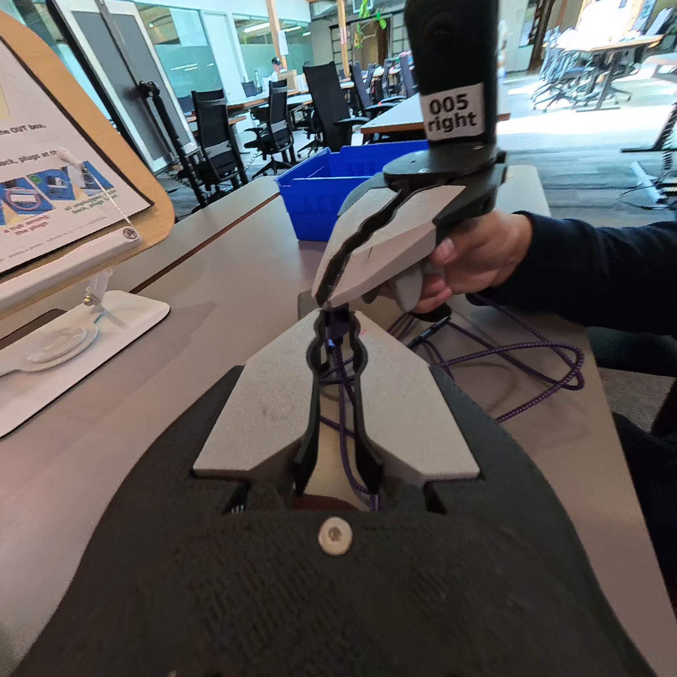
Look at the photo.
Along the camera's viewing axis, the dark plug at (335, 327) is 5.7in out.
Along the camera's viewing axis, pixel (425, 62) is 6.5in out.
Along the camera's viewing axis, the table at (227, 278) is 17.4in out.
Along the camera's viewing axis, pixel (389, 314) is 12.9in out.
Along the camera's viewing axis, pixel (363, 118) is 71.9in out.
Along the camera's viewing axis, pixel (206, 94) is 93.3in out.
